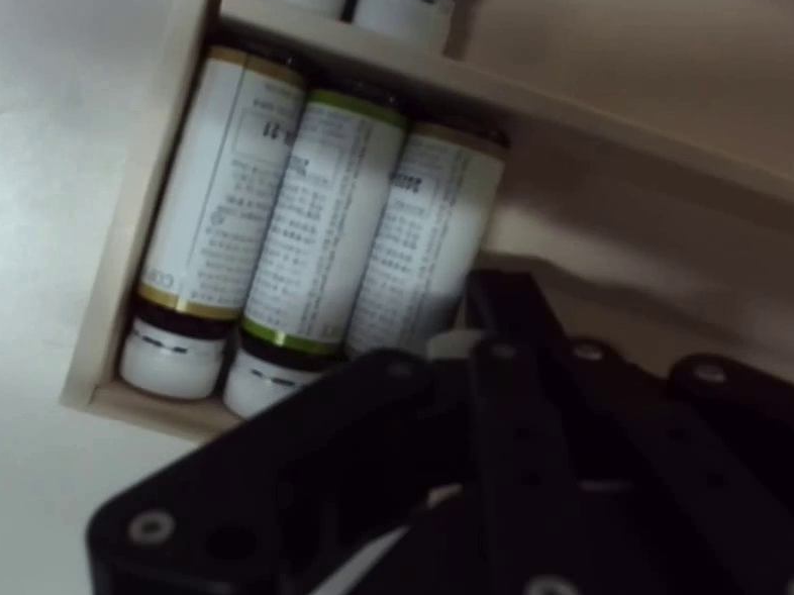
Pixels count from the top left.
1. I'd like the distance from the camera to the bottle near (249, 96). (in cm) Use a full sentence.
The bottle near (249, 96) appears at a camera distance of 14.9 centimetres.
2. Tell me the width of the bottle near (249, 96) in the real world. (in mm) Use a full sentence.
A grasp on the bottle near (249, 96) requires a jaw opening of about 22 millimetres.
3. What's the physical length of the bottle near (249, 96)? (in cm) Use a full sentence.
The longest measurement of the bottle near (249, 96) is around 7.5 centimetres.
